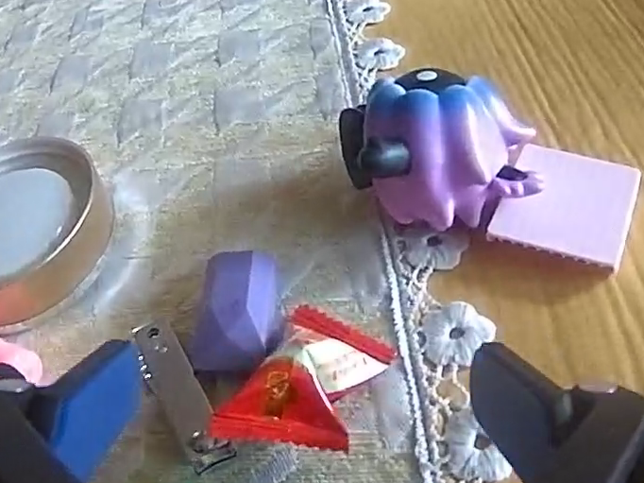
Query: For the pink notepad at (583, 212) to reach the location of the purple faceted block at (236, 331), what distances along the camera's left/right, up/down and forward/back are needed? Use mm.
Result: left 102 / down 32 / back 9
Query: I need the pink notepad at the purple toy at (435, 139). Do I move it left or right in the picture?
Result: left
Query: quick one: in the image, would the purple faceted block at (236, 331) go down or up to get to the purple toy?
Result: up
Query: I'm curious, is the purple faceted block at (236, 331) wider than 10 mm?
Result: Yes
